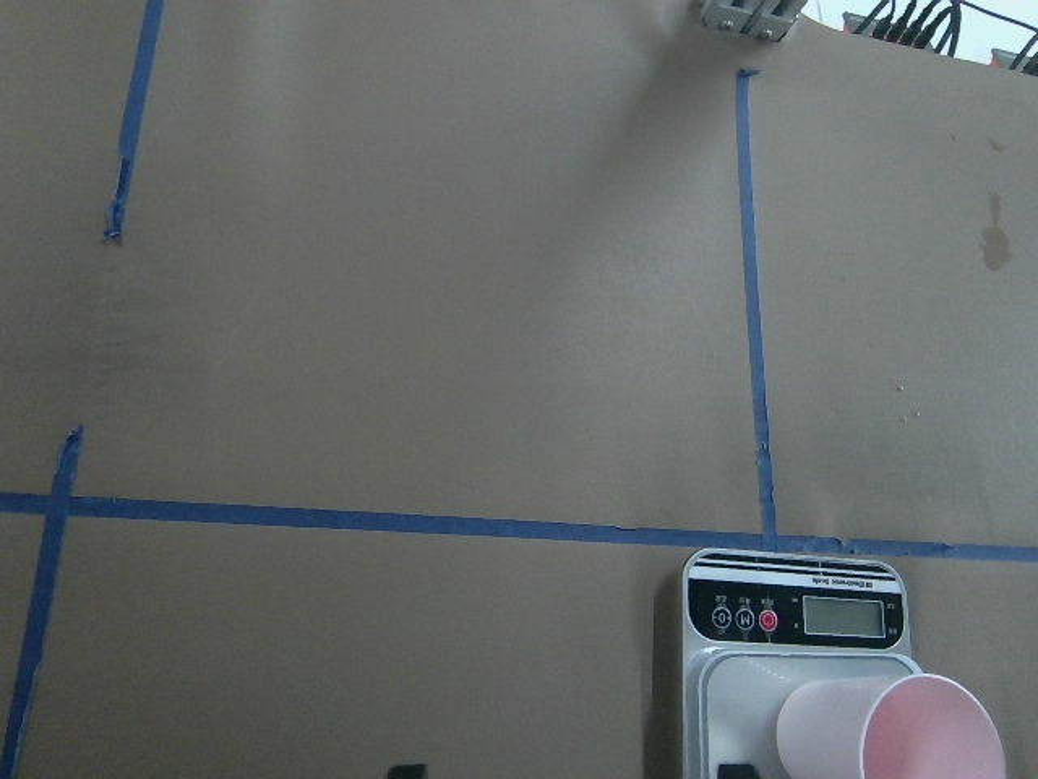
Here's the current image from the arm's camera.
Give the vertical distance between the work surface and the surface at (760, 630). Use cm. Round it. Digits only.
2
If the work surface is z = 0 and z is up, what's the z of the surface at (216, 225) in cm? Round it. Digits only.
0
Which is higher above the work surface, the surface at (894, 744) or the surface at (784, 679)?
surface at (894, 744)
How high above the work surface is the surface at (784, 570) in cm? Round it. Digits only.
2
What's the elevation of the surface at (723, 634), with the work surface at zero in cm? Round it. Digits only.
2
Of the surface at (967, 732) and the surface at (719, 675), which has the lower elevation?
surface at (719, 675)
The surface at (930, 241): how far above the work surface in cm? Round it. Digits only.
0
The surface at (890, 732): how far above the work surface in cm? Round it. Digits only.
6
